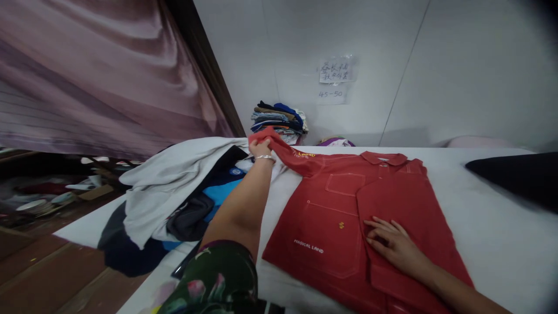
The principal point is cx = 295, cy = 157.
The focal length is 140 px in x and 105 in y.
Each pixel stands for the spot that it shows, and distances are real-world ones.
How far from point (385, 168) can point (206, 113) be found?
190.0 centimetres

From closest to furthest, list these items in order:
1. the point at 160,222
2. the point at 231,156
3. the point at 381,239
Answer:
the point at 381,239, the point at 160,222, the point at 231,156

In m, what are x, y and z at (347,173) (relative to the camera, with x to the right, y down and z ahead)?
(0.229, 0.096, 0.598)

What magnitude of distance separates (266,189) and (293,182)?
25.8 centimetres

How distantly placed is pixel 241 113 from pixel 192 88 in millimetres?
484

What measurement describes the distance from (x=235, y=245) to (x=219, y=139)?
1.877 ft

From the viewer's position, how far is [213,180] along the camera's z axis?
49.6cm

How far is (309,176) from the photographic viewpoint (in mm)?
602

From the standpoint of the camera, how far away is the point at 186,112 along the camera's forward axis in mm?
1198

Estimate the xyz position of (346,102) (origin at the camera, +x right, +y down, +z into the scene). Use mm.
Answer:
(472, -677, 1260)

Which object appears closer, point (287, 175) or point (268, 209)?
point (268, 209)

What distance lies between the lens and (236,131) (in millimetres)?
2044

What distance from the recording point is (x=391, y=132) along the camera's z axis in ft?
4.531

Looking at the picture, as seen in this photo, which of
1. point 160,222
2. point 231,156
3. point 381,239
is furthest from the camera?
point 231,156

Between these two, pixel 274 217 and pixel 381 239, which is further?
pixel 274 217

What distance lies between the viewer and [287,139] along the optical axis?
3.853 ft

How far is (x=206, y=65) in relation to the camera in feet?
4.910

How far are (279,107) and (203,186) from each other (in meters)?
1.117

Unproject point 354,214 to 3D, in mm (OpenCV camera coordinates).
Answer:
(184, 236, 421)

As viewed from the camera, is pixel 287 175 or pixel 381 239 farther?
pixel 287 175

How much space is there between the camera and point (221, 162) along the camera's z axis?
54.1 cm

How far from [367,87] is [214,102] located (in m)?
1.690

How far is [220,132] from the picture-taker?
70.88 inches
